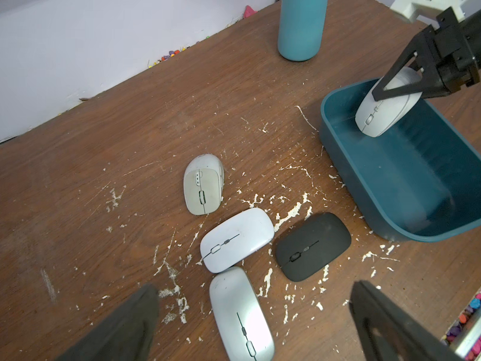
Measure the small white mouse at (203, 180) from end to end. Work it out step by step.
Real size ≈ 9.3 cm
Endpoints: (203, 154), (203, 214)
Apparent size = 214 - 154 = 60 px
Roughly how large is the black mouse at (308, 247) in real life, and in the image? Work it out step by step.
Real size ≈ 10.7 cm
Endpoints: (281, 268), (342, 222)
Apparent size = √((342 - 281)² + (268 - 222)²) = 76 px
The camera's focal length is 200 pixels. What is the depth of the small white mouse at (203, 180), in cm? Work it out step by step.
Distance = focal length × real size / apparent size = 200 × 9.3 / 60 = 31.0 cm
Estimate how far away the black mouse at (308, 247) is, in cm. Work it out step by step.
Distance = focal length × real size / apparent size = 200 × 10.7 / 76 = 28.2 cm
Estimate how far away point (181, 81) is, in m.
0.472
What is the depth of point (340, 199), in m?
0.324
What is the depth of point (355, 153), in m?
0.354
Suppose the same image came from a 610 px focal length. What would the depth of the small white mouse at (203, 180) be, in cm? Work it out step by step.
Distance = focal length × real size / apparent size = 610 × 9.3 / 60 = 94.5 cm
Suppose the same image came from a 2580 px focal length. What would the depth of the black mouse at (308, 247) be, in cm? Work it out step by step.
Distance = focal length × real size / apparent size = 2580 × 10.7 / 76 = 363.2 cm
